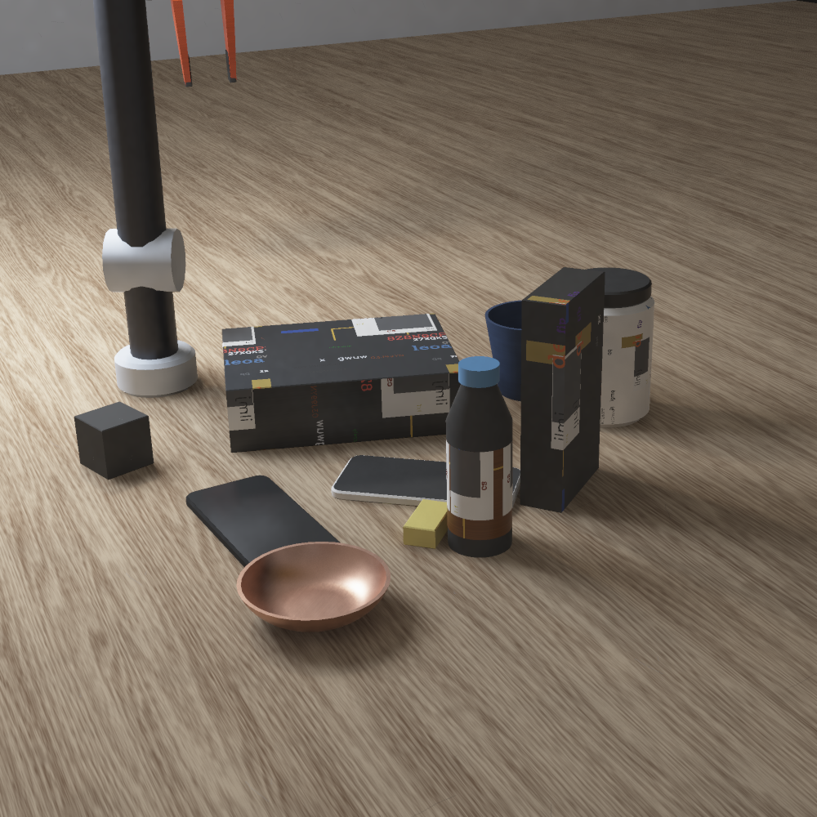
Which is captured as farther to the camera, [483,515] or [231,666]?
[483,515]

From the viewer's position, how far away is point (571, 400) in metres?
1.054

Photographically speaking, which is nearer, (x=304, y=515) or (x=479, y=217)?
(x=304, y=515)

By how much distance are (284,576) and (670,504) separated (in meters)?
0.323

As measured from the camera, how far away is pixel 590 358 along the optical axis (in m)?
1.080

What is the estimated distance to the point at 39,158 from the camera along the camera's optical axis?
2.333m

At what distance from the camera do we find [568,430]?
1058 mm

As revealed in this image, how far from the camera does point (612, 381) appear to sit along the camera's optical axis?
3.947 feet

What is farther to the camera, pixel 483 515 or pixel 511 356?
pixel 511 356

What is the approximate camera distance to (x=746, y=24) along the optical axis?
365.1cm

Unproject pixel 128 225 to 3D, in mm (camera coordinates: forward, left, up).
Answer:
(1268, 263, 173)

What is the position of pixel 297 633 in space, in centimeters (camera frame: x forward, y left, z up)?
(92.5, 7.6, -15.5)

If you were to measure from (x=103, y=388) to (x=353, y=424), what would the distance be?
29.5 centimetres

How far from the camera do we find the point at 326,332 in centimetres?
130.2

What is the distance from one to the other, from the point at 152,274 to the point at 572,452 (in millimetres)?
454

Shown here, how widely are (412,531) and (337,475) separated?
0.472ft

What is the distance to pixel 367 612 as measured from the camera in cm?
91.6
